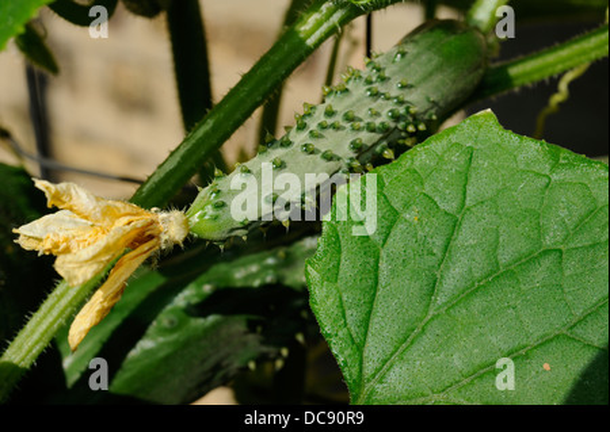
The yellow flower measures four centimetres across.
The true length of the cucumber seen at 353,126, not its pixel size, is nine centimetres.
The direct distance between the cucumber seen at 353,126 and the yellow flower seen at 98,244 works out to seven centimetres.
